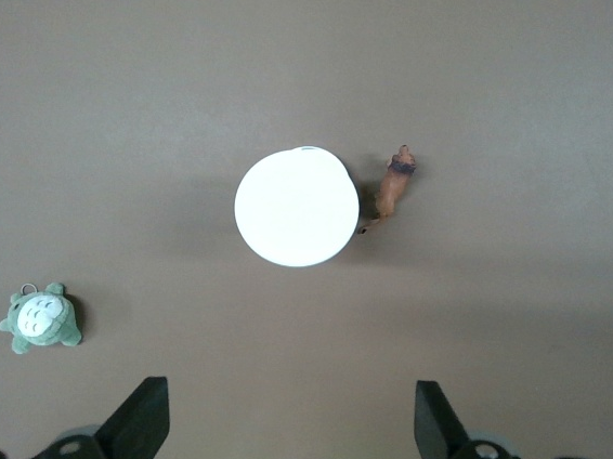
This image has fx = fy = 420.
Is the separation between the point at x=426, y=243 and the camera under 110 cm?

Yes.

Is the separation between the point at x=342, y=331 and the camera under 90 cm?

Yes.

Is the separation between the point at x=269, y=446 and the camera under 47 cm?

No.

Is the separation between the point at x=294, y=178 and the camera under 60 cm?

Yes.

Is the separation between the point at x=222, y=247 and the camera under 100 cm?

Yes.

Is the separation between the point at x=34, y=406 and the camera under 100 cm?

Yes.

